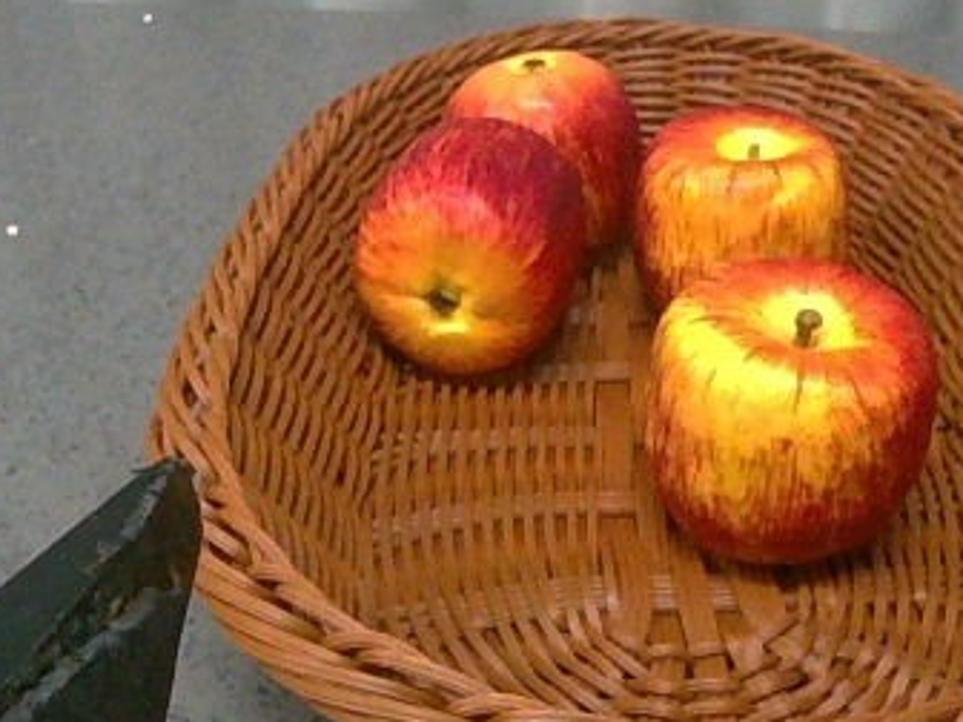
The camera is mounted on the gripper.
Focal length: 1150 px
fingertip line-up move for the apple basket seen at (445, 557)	left 36 mm, down 138 mm
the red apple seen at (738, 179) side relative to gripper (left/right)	right
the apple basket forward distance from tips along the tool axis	126 mm
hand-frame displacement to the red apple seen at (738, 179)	right 44 mm, down 82 mm, forward 219 mm
